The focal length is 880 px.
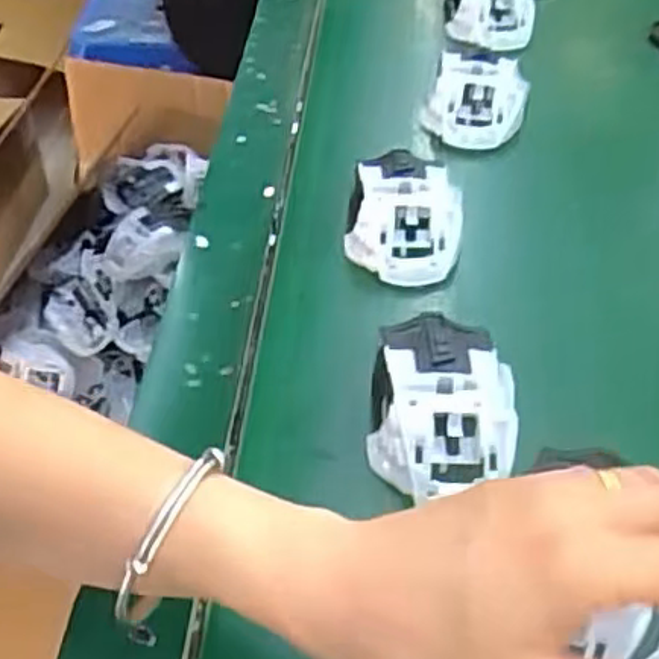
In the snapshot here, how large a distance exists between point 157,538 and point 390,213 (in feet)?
0.927

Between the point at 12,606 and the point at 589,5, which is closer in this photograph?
the point at 589,5

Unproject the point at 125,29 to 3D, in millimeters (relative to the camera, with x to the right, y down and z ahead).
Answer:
(-320, -466, 1378)

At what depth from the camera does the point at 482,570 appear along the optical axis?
0.791 ft

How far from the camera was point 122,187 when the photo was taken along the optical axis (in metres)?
0.994

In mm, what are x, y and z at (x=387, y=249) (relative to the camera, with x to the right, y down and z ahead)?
(33, -45, 509)

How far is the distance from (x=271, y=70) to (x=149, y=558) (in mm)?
479

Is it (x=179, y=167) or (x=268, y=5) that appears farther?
(x=179, y=167)

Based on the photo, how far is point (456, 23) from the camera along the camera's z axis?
0.722 m

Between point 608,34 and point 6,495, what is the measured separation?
79.7 centimetres

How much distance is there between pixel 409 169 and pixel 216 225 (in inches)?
4.80

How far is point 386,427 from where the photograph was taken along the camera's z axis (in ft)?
1.319

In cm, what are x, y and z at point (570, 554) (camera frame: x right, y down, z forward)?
(6.5, 6.1, 23.8)

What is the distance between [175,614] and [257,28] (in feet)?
1.736

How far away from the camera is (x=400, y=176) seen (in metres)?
0.520

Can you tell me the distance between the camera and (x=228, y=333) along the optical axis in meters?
0.474

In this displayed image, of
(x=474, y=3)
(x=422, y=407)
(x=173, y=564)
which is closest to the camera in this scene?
(x=173, y=564)

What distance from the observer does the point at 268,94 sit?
0.655m

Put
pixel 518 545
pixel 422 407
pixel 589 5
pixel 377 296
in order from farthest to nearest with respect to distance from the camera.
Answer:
pixel 589 5 > pixel 377 296 > pixel 422 407 > pixel 518 545

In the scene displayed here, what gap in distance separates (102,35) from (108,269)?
0.607 m

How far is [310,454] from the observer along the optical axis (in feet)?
1.382

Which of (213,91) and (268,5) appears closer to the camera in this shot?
(268,5)

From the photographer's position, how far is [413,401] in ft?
1.308
